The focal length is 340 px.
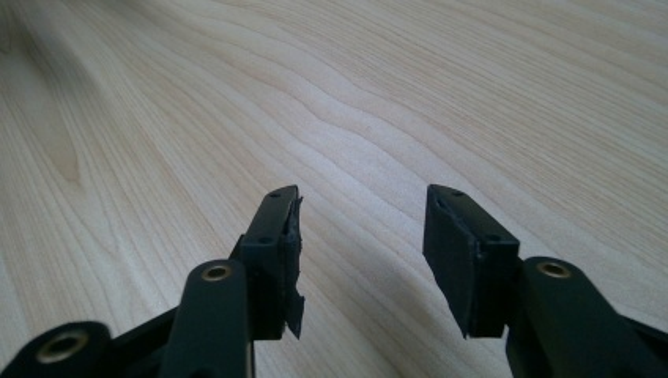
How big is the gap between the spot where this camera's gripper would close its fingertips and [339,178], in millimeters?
39

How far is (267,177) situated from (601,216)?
0.440 ft

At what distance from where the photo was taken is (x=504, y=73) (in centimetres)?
17.0

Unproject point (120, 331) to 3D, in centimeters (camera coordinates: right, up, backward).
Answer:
(-7.8, -5.2, -12.5)

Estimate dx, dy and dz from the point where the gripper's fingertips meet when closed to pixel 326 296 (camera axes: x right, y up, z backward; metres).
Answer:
(-0.011, -0.033, -0.012)

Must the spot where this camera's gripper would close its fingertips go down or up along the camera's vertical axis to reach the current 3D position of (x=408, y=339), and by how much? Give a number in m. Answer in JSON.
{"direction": "down", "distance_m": 0.044}

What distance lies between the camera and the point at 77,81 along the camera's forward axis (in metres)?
0.204

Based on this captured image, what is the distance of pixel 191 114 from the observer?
17.9cm

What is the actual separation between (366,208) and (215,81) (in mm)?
116

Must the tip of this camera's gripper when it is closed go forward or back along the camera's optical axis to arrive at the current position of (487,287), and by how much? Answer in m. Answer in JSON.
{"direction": "back", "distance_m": 0.042}

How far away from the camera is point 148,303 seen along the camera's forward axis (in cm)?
13.0

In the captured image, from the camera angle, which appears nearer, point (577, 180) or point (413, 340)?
point (413, 340)

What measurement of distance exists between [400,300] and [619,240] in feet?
0.272

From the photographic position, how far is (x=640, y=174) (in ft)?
0.444

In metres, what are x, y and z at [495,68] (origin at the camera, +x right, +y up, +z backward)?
(0.082, 0.061, -0.172)

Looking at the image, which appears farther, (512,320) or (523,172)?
(523,172)

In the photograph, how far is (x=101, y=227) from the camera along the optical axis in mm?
150

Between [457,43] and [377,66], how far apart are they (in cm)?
4.6

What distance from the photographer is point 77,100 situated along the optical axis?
0.196m

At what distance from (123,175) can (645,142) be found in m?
0.232

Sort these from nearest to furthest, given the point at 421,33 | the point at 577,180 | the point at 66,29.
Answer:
the point at 577,180 < the point at 421,33 < the point at 66,29

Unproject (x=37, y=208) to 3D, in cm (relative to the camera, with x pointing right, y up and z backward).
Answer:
(-13.9, -0.9, -16.0)

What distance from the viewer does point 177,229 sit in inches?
5.72

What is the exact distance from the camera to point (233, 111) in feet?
0.579

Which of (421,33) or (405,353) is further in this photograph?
(421,33)

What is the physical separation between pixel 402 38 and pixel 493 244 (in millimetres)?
156

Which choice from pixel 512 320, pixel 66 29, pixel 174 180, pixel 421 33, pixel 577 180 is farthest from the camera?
pixel 66 29
